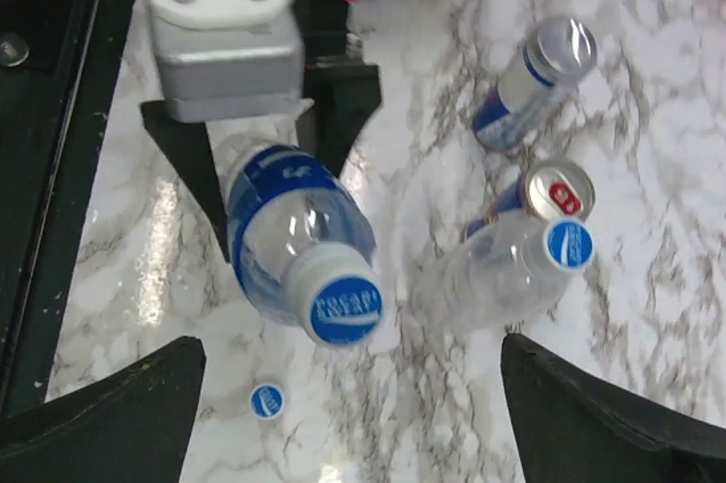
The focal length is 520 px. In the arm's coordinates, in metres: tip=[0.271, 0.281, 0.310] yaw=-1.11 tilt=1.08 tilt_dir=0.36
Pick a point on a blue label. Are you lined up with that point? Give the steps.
Blue label: at (348, 307)
Spot straight below the gripper: (340, 353)
Gap right in the image: about 0.001 m
Gap up in the image: about 0.014 m
Image right, in the arm's axes = (cos(yaw), sin(yaw)) = (cos(-1.11), sin(-1.11)) = (0.445, -0.896)
Image up, in the arm's axes = (-sin(yaw), cos(yaw)) = (0.896, 0.445)
Move = gap right * image right + gap up * image up = 0.001 * (0.445, -0.896) + 0.014 * (0.896, 0.445) = (0.013, 0.005) m
New position = tip + move = (0.271, 0.281) + (0.013, 0.005) = (0.284, 0.286) m
Length of the move = sqrt(0.013^2 + 0.005^2) = 0.014 m
Lined up (within 0.02 m)? 0.014 < 0.02, so yes
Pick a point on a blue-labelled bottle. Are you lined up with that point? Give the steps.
Blue-labelled bottle: at (301, 243)
Spot straight below the gripper: (340, 353)
Gap right in the image: about -0.012 m
Gap up in the image: about 0.042 m
Image right, in the arm's axes = (cos(yaw), sin(yaw)) = (cos(-1.11), sin(-1.11)) = (0.445, -0.896)
Image up, in the arm's axes = (-sin(yaw), cos(yaw)) = (0.896, 0.445)
Move = gap right * image right + gap up * image up = -0.012 * (0.445, -0.896) + 0.042 * (0.896, 0.445) = (0.032, 0.029) m
New position = tip + move = (0.271, 0.281) + (0.032, 0.029) = (0.303, 0.310) m
Length of the move = sqrt(0.032^2 + 0.029^2) = 0.043 m
Lined up (within 0.02 m)? 0.043 >= 0.02, so no
